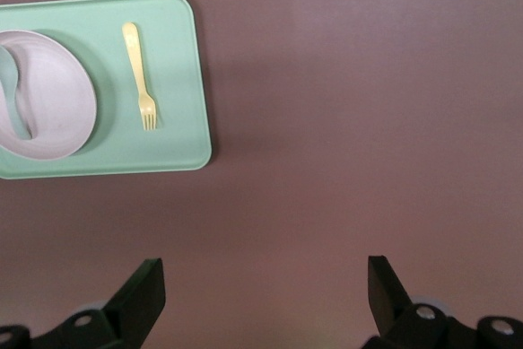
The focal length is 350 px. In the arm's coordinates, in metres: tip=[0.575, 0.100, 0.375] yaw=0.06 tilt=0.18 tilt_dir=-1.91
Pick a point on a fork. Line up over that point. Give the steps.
Fork: at (146, 102)
Spot straight below the gripper: (296, 106)
Offset right in the image ≈ -0.228 m
Offset up in the image ≈ 0.006 m
Image right, in the arm's axes = (cos(yaw), sin(yaw)) = (cos(0.06), sin(0.06)) = (0.998, 0.060)
Image up, in the arm's axes = (-sin(yaw), cos(yaw)) = (-0.060, 0.998)
Move = offset right × image right + offset up × image up = -0.228 × (0.998, 0.060) + 0.006 × (-0.060, 0.998) = (-0.228, -0.008) m
New position = tip + move = (0.575, 0.100) + (-0.228, -0.008) = (0.347, 0.092) m
Distance to move = √((-0.228)² + (-0.008)²) = 0.228 m
Lined up to begin with (within 0.02 m)? 0.228 ≥ 0.02, so no
